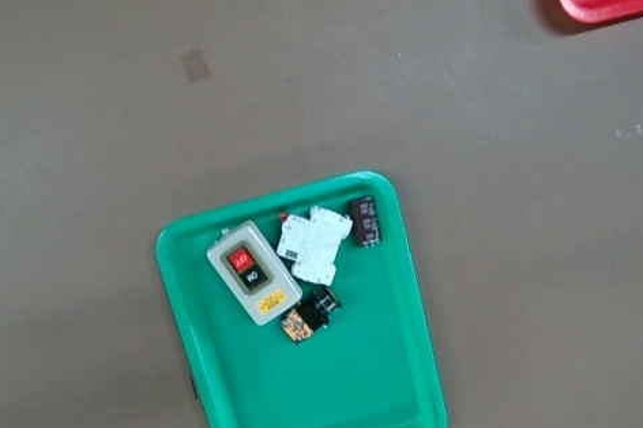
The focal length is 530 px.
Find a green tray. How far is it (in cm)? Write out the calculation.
Location: (345, 400)
Opposite edges: (191, 363), (422, 303)
Size in pixels = sqrt((422 - 191)**2 + (363 - 303)**2) = 239 px
Real size ~ 26.2 cm
Distance = focal length * real size / size in pixels = 530 * 26.2 / 239 = 58.1 cm
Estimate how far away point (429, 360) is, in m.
0.588
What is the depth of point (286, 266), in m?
0.570
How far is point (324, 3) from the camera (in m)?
0.542
